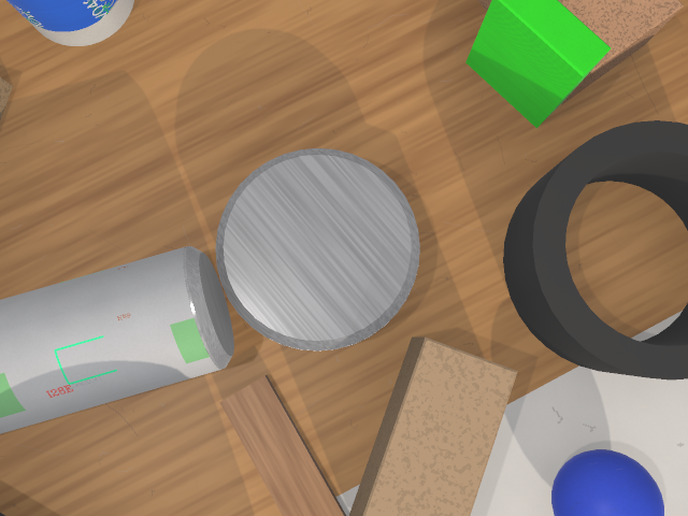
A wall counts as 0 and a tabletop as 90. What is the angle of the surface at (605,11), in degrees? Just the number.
90
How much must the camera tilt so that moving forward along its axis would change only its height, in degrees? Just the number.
7
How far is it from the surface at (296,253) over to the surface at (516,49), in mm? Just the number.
123
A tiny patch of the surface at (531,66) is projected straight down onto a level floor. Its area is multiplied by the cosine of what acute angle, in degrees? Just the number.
90
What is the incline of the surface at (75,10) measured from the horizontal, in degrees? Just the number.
90
